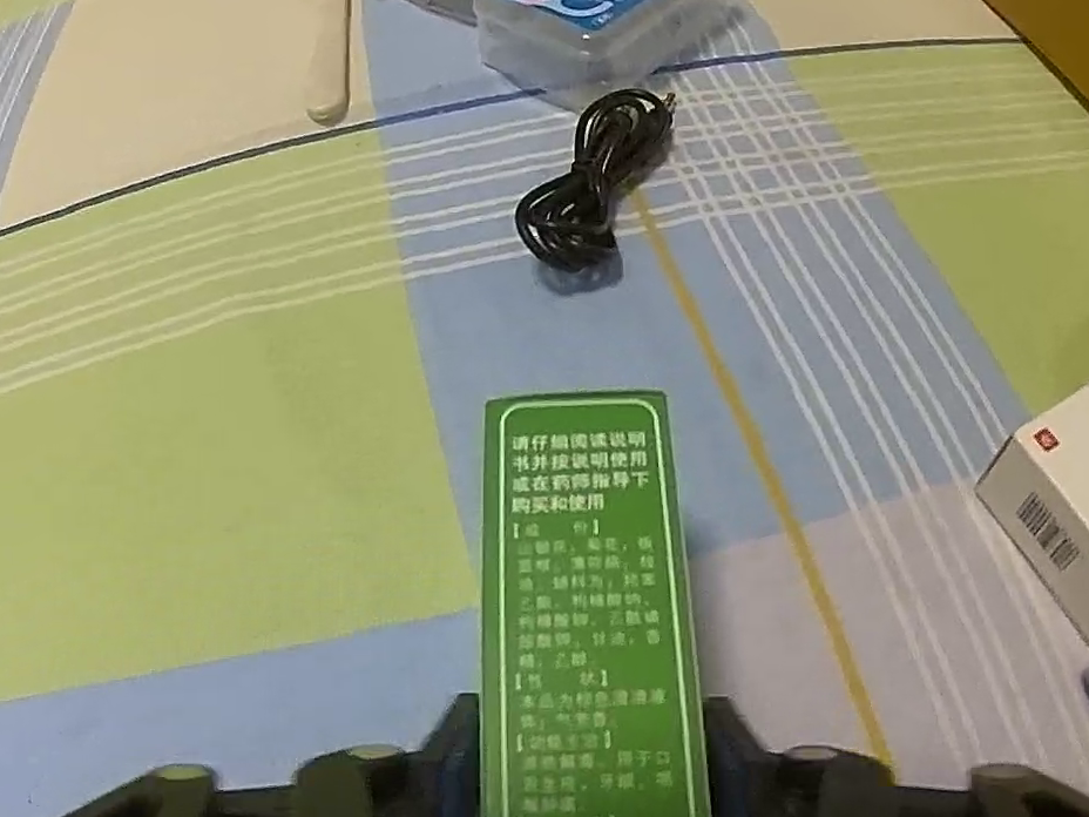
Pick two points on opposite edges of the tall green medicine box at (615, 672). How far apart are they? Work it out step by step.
Physical span ≈ 2.9 cm
Endpoints: (481, 678), (698, 669)
Apparent span = √((698 − 481)² + (678 − 669)²) = 217 px
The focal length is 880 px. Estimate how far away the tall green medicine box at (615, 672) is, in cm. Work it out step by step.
Distance from the camera = focal length × physical span / apparent span = 880 × 2.9 / 217 = 11.8 cm
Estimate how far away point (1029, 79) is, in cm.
28.2
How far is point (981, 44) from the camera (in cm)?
29.1
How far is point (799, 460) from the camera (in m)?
0.202
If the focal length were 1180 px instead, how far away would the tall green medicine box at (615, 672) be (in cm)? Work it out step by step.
Distance from the camera = focal length × physical span / apparent span = 1180 × 2.9 / 217 = 15.8 cm
